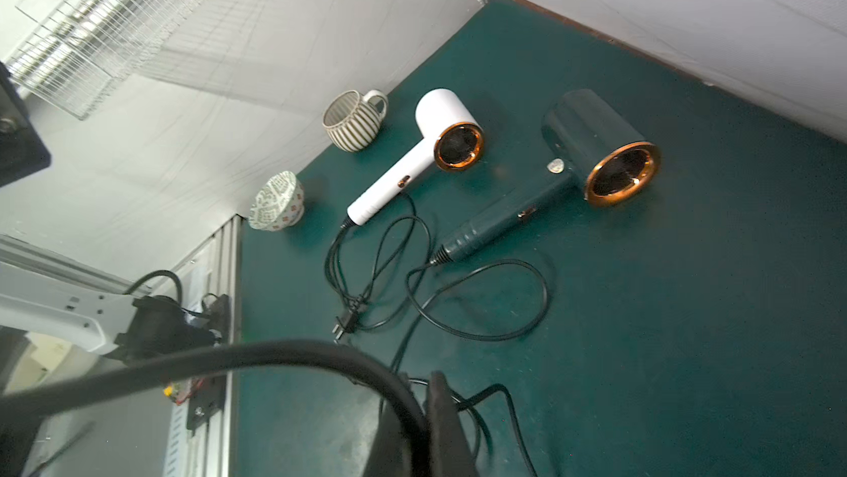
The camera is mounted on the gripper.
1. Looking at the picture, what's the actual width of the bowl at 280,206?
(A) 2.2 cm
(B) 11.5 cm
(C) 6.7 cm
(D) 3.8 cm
B
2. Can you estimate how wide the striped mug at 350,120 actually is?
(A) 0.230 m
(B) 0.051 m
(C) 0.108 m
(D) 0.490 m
C
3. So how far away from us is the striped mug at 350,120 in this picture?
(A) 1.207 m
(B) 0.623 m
B
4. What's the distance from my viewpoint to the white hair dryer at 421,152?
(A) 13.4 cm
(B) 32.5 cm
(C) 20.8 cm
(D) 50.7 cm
D
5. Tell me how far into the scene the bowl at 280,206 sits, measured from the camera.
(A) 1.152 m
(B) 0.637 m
B
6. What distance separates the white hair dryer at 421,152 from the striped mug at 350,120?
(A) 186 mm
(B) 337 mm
A
